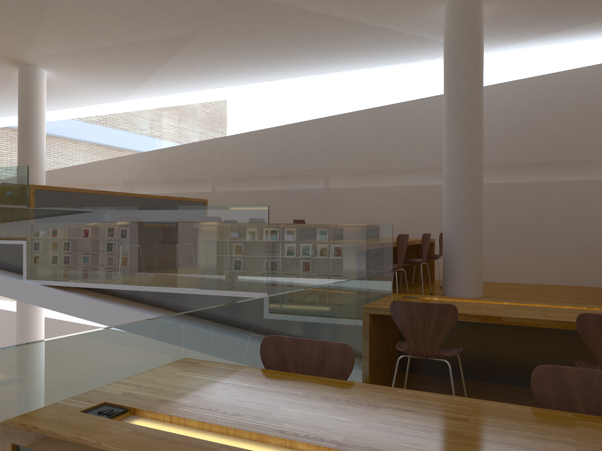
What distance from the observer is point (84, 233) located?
5281 millimetres

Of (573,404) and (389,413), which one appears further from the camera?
(573,404)

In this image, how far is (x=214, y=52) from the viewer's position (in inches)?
304

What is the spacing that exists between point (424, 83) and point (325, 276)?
4624 mm

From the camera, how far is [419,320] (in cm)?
298

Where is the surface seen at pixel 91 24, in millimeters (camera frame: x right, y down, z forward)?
(-2826, -2708, 7031)

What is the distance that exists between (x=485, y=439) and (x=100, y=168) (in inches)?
411

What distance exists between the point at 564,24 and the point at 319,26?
2.98 meters

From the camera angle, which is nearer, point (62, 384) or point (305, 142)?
point (62, 384)

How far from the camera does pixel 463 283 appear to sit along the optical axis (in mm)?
5599

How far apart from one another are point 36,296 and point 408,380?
12.9ft

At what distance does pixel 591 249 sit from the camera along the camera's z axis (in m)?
6.74

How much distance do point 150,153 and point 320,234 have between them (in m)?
6.55

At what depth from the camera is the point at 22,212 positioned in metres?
5.59

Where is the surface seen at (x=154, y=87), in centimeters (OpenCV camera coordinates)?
(-264, -249, 943)

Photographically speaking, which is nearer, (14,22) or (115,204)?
(115,204)

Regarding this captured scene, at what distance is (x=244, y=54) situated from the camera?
7769 mm

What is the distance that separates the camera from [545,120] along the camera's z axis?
6983 millimetres

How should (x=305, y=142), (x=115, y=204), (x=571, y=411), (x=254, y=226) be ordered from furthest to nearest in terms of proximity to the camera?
(x=305, y=142), (x=115, y=204), (x=254, y=226), (x=571, y=411)

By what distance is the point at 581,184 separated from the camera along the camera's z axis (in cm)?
679

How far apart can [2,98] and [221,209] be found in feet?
27.2

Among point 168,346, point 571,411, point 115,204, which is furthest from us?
point 115,204

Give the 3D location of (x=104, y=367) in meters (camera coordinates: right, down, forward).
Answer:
(-0.66, 0.48, 1.76)
